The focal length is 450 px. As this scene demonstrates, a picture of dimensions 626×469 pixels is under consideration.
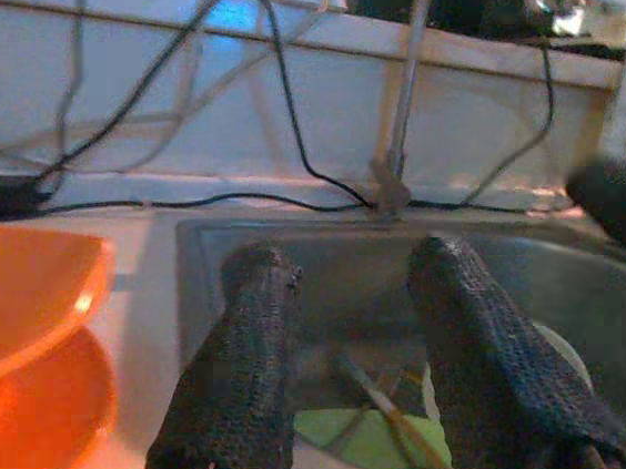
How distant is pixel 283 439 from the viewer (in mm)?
61

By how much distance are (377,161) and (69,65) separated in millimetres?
354

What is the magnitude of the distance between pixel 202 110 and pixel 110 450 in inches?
16.34

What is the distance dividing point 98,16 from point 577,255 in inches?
24.73

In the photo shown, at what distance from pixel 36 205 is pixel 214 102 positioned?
0.726 ft

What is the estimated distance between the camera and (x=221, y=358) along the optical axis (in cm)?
6.6

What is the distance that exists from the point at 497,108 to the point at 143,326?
0.58 meters

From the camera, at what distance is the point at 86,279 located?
20.1 cm

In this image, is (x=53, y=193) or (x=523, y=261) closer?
(x=53, y=193)

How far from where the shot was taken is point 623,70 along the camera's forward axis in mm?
568

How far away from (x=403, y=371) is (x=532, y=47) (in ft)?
1.50

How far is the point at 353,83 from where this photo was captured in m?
0.56

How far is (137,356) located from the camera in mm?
259

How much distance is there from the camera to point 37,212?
0.46 meters

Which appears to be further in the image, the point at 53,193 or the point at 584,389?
the point at 53,193

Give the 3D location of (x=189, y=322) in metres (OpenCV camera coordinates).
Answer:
(-0.083, 0.058, 0.299)

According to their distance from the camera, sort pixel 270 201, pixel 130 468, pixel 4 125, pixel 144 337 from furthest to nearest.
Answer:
1. pixel 270 201
2. pixel 4 125
3. pixel 144 337
4. pixel 130 468

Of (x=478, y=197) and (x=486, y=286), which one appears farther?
(x=478, y=197)

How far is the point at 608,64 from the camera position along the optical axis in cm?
62.0

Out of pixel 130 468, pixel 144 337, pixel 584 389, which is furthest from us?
pixel 144 337

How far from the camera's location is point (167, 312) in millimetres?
310

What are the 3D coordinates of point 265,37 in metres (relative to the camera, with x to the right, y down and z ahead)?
(-0.052, -0.218, 0.493)

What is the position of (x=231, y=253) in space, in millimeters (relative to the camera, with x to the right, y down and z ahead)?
(-80, 18, 441)
